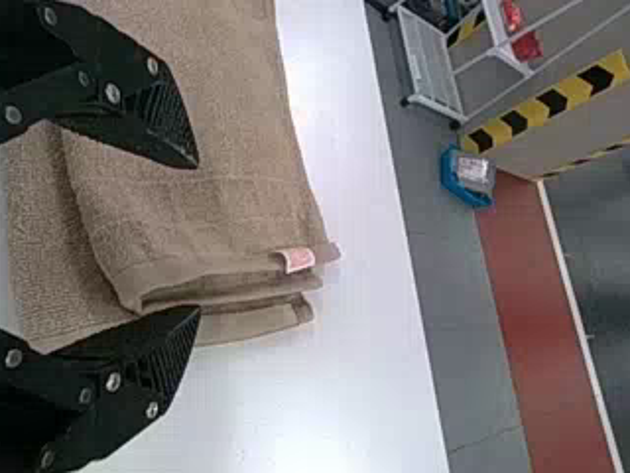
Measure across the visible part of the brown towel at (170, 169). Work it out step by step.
Actual size ~ 19.3 cm
Edge pixels: (9, 177), (302, 164)
Size in the image = sqrt((302 - 9)**2 + (177 - 164)**2) = 293 px
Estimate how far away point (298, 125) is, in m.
0.38
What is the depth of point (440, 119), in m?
2.21
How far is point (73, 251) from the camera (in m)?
0.23
